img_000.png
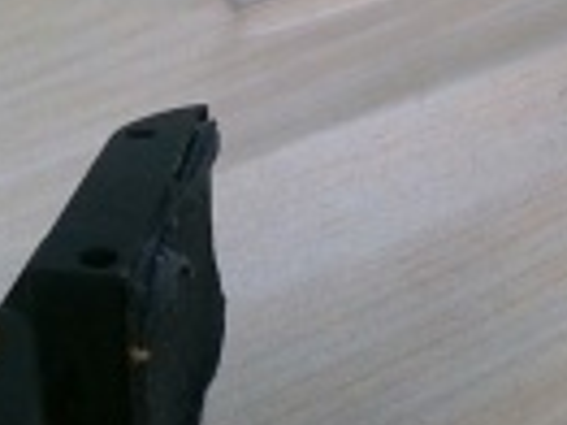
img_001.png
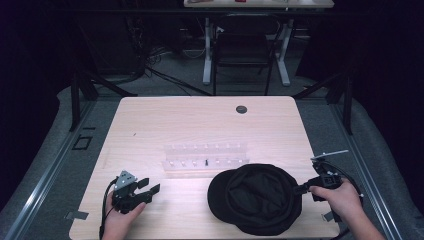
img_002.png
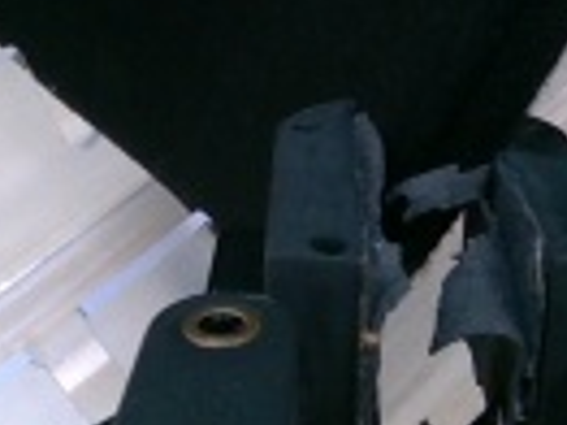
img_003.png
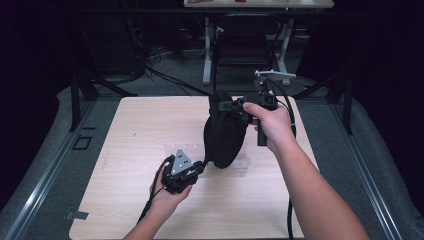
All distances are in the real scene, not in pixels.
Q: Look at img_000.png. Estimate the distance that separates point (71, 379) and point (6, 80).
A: about 10.8 centimetres
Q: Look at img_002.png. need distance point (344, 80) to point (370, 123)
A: about 2.4 centimetres
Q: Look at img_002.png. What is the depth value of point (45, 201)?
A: about 23.8 centimetres
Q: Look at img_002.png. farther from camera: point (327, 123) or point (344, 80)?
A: point (344, 80)
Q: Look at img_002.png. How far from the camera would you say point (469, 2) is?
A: about 9.7 centimetres
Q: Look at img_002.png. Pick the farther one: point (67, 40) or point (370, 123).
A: point (67, 40)
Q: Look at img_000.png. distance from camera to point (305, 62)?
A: about 18.3 centimetres
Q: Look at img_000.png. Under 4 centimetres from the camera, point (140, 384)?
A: nope
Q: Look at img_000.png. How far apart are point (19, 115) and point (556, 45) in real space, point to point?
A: about 10.9 centimetres
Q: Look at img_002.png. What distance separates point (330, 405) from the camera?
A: about 8.1 centimetres
